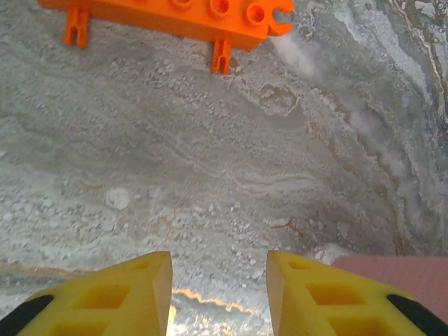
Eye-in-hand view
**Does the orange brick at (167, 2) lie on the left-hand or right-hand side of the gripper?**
Left.

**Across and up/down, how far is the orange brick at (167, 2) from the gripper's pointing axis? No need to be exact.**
Left 0.02 metres, then up 0.08 metres.

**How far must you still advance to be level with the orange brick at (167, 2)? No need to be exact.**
About 0.06 metres.

